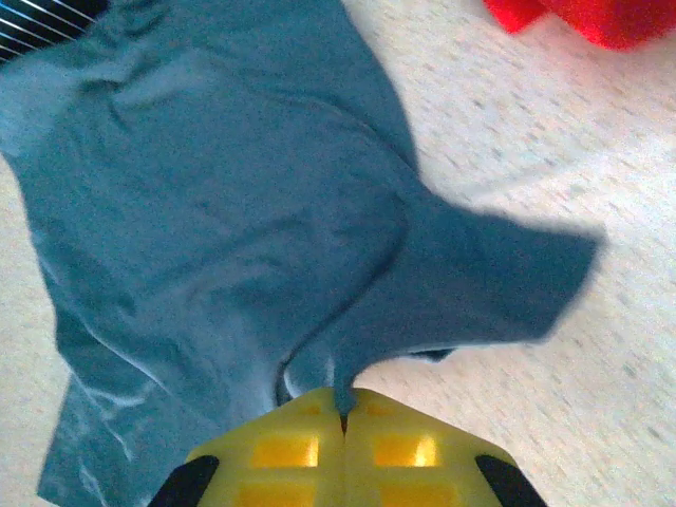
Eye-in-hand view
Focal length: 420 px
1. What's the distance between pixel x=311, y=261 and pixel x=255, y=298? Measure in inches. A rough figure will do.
I'd say 2in.
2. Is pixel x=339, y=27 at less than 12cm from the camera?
no
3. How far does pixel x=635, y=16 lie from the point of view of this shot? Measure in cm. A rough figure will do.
18cm or so.
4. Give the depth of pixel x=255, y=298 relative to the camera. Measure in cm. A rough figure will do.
It's about 31cm away.
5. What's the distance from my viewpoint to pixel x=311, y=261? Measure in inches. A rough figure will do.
Depth: 12in.
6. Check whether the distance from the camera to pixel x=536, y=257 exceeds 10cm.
yes
